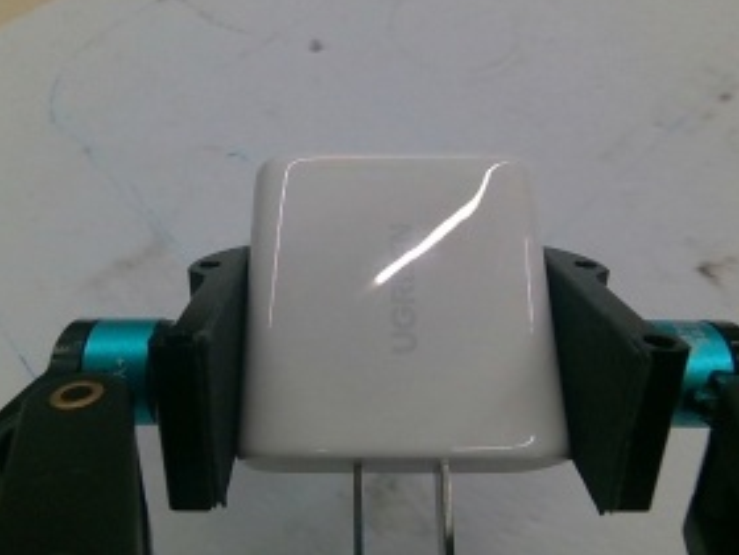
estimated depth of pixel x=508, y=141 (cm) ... 20
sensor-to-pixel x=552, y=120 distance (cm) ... 20
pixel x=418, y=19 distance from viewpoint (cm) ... 23
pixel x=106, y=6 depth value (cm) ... 23
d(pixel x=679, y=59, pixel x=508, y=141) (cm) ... 8
